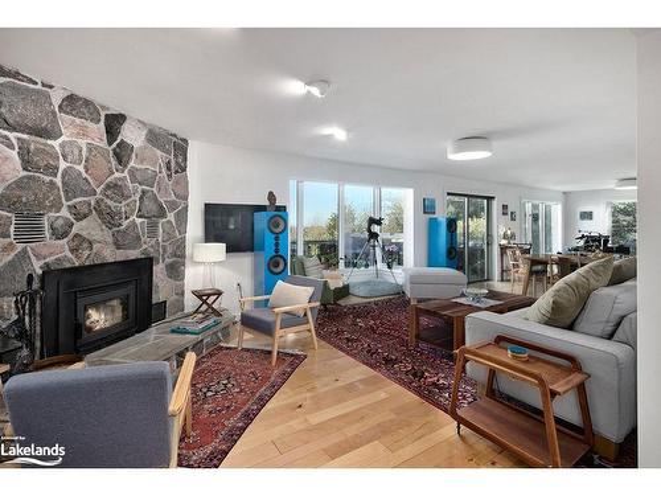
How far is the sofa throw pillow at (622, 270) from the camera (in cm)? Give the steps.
Opposite edges: (636, 256), (608, 285)
Actual span ≈ 28.3 cm
Span in the image = √((636 - 608)² + (285 - 256)²) = 40 px
Focal length ≈ 320 px
Distance from the camera = focal length · actual span / span in the image = 320 · 28.3 / 40 = 226.4 cm
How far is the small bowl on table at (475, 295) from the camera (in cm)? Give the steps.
Opposite edges: (463, 291), (487, 294)
Actual span ≈ 25.5 cm
Span in the image = √((487 - 463)² + (294 - 291)²) = 24 px
Distance from the camera = focal length · actual span / span in the image = 320 · 25.5 / 24 = 340.0 cm
